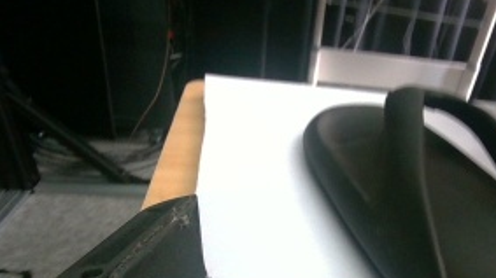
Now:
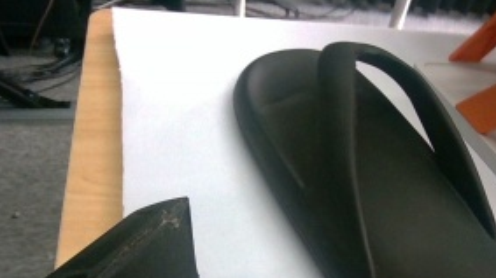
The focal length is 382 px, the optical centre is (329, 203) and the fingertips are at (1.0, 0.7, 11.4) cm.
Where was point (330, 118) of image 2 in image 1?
[396, 139]
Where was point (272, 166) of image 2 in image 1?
[338, 188]
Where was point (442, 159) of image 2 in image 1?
out of view
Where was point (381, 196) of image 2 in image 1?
[451, 222]
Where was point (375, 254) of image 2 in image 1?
[447, 262]
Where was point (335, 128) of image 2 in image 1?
[402, 147]
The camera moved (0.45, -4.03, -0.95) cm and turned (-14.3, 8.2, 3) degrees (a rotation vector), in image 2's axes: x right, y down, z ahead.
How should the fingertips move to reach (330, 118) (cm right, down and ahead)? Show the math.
Same point in image 1: (396, 139)
Lens distortion: small
Without the rotation = (396, 139) rotated by (14.3, -8.2, -3) degrees = (337, 34)
Shift in y = 34 - 118 = -84 px
Pixels from centre = 34 - 203 = -169 px
Depth = (focal length * move down - pixels from centre * move ahead) / shift = (382 * (-4.03) - (-169) * (-0.95)) / (-84) = (-1539.46 - 160.55) / (-84) = -1700.01 / (-84) = 20.2 cm
Right of the camera = (x - centre x) * depth / focal length = (330 - 329) * 20.2 / 382 = 0.1 cm
Down from the camera = (y - centre y) * depth / focal length = (118 - 203) * 20.2 / 382 = -4.5 cm
Offset = (right, down, depth) - fingertips = (0.1, -4.5, 20.2) - (1.0, 0.7, 11.4) = (-0.9, -5.2, 8.8) cm
Would the fingertips close on that exact spot? no
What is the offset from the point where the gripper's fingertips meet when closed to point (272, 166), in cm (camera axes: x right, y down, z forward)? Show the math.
Same point in image 1: (338, 188)
Lens distortion: small
Without the rotation = (338, 188) rotated by (14.3, -8.2, -3) degrees = (279, 90)
Shift in y = 90 - 166 = -76 px
Pixels from centre = 90 - 203 = -113 px
Depth = (focal length * move down - pixels from centre * move ahead) / shift = (382 * (-4.03) - (-113) * (-0.95)) / (-76) = (-1539.46 - 107.35) / (-76) = -1646.81 / (-76) = 21.7 cm
Right of the camera = (x - centre x) * depth / focal length = (272 - 329) * 21.7 / 382 = -3.2 cm
Down from the camera = (y - centre y) * depth / focal length = (166 - 203) * 21.7 / 382 = -2.1 cm
Offset = (right, down, depth) - fingertips = (-3.2, -2.1, 21.7) - (1.0, 0.7, 11.4) = (-4.2, -2.8, 10.3) cm
Would the fingertips close on that exact spot? no
